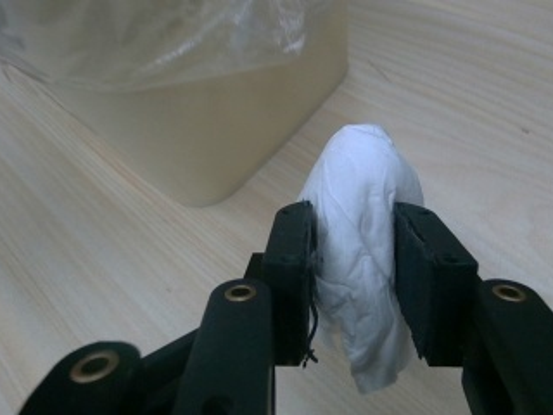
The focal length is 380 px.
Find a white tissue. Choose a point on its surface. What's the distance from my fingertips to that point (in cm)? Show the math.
Where the fingertips would meet: pixel (348, 229), depth: about 11.2 cm
White tissue: pixel (363, 177), depth: about 10.2 cm
Forward = object depth - fingertip depth = 10.2 - 11.2 = -1.0 cm
Right of the fingertips: about 0.3 cm
Down from the fingertips: about -1.5 cm
Total distance = sqrt(forward^2 + right^2 + down^2) = sqrt((-1.0)^2 + 0.3^2 + (-1.5)^2) = 1.8 cm
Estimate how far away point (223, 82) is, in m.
0.151
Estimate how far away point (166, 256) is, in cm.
18.9
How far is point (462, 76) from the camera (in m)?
0.221
